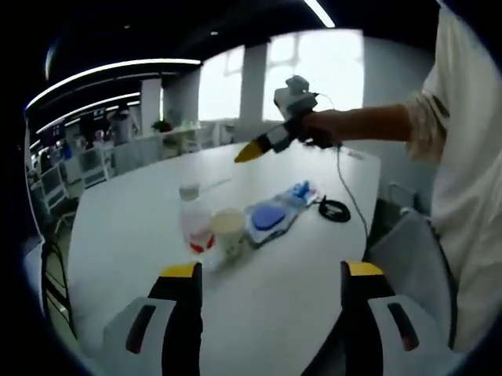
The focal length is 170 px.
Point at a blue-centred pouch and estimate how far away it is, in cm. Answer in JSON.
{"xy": [271, 217], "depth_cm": 45.5}
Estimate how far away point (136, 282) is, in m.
0.226
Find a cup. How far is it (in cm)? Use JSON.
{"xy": [227, 225], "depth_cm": 31.1}
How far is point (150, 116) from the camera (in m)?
3.943
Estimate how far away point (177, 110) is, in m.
4.393
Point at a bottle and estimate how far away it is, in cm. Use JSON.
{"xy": [194, 215], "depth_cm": 23.5}
